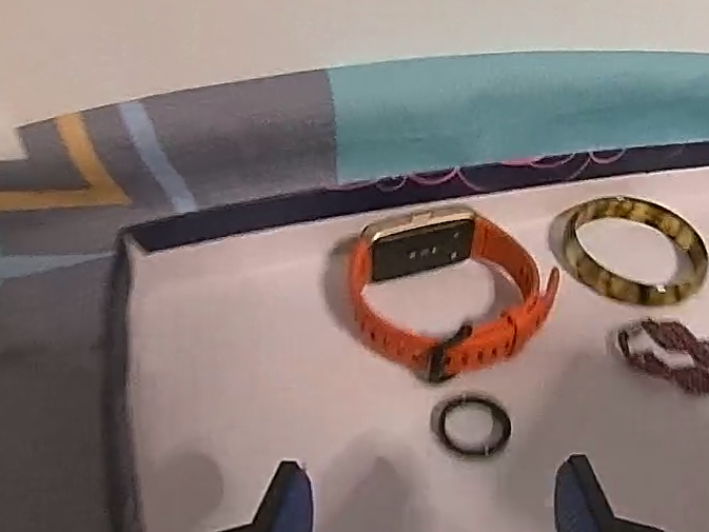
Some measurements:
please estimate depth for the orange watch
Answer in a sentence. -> The camera is separated from the orange watch by 0.233 m.
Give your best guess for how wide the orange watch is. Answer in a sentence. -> The width of the orange watch is 0.067 m.
